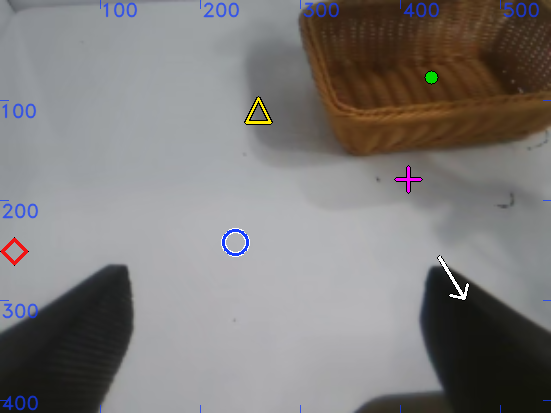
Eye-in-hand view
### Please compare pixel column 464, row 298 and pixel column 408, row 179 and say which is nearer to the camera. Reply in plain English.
The nearer one is pixel column 464, row 298.

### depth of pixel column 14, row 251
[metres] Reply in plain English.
Roughly 0.43 m from the viewpoint.

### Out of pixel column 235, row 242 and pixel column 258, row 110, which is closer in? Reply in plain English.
Pixel column 235, row 242.

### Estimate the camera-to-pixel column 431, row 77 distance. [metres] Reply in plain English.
Depth: 0.54 m.

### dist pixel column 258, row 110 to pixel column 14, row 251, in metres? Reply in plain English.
0.30 m

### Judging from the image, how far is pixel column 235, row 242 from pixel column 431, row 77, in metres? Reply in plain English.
Straight line: 0.32 m.

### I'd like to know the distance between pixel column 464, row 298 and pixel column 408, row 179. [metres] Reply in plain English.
My estimate is 0.37 m.

